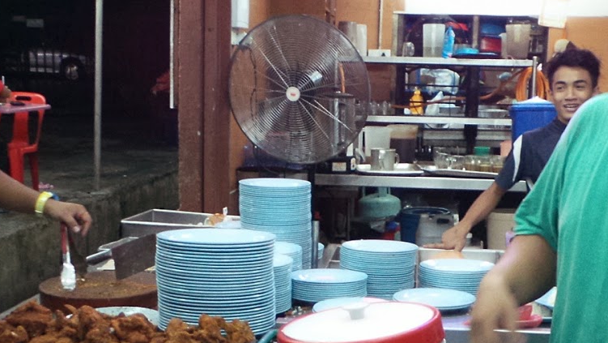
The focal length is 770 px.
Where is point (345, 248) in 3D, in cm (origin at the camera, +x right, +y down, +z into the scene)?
(18, 32, 323)

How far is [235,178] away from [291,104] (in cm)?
132

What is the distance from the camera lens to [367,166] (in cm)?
613

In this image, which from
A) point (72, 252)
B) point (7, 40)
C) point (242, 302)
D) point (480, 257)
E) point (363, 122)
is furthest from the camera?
point (7, 40)

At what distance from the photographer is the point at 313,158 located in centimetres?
438

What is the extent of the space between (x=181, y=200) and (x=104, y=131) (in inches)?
584

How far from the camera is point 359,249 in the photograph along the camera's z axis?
10.4ft

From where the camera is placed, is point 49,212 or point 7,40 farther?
point 7,40

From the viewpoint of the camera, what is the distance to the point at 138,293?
9.36 ft

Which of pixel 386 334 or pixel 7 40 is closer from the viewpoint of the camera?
pixel 386 334

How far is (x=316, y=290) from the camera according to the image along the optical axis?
285cm

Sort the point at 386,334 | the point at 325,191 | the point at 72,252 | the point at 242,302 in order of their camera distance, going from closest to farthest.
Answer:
1. the point at 386,334
2. the point at 242,302
3. the point at 325,191
4. the point at 72,252

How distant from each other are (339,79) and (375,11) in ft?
15.3

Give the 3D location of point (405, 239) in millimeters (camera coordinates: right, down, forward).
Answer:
(817, 548, 6141)

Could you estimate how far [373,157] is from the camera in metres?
6.14

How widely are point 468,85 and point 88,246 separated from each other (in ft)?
14.5

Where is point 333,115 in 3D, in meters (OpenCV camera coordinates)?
(0.17, -0.31, 4.33)

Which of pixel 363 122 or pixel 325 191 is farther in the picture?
pixel 325 191

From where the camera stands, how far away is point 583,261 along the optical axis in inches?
60.1

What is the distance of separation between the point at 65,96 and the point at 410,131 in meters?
19.6

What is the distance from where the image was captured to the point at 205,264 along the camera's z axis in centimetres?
235

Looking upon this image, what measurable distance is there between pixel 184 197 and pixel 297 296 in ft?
7.94

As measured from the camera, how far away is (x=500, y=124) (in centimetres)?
614
